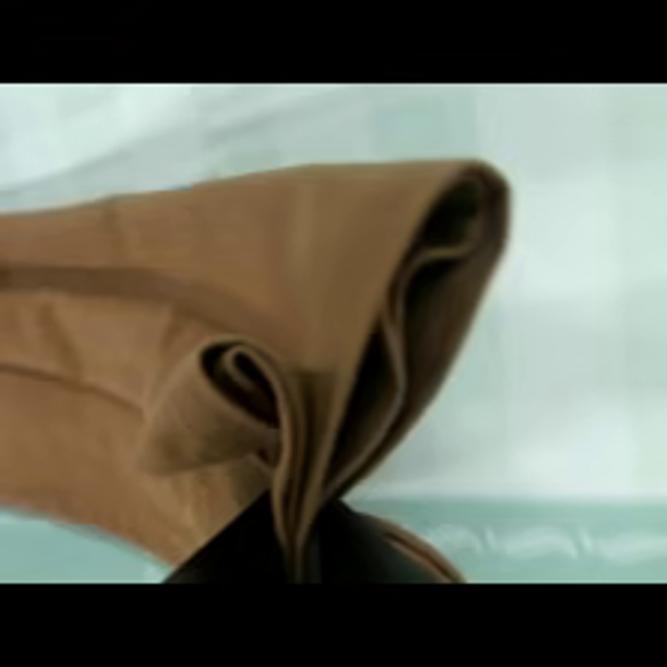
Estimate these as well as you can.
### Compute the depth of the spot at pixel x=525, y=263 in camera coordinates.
248 millimeters

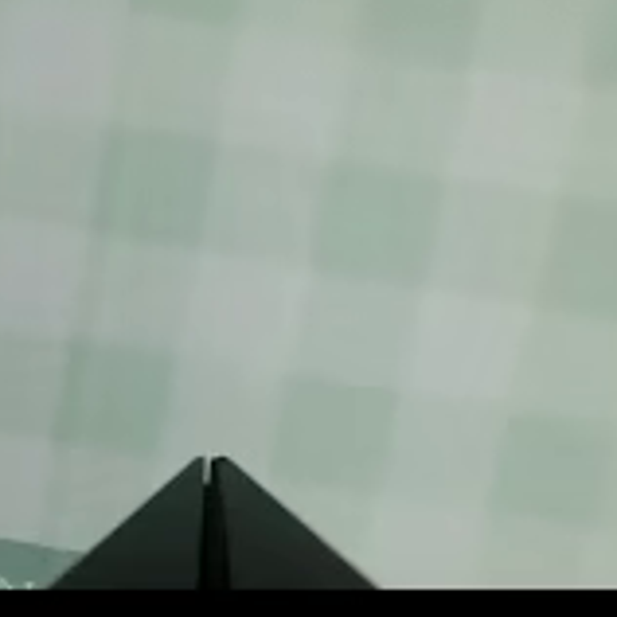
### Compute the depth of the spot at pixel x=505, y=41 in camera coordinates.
333 millimeters

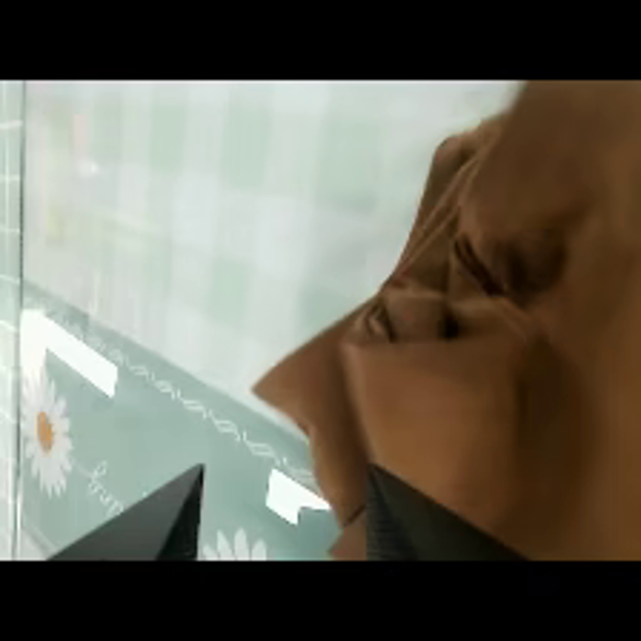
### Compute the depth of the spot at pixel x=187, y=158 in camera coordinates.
392 millimeters

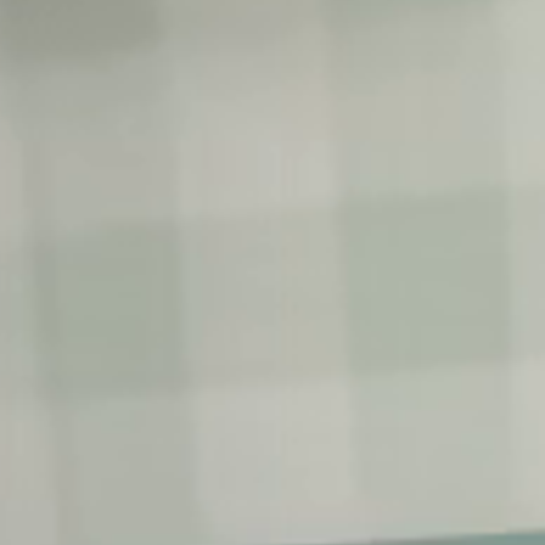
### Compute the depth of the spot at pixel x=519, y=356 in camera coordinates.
317 millimeters

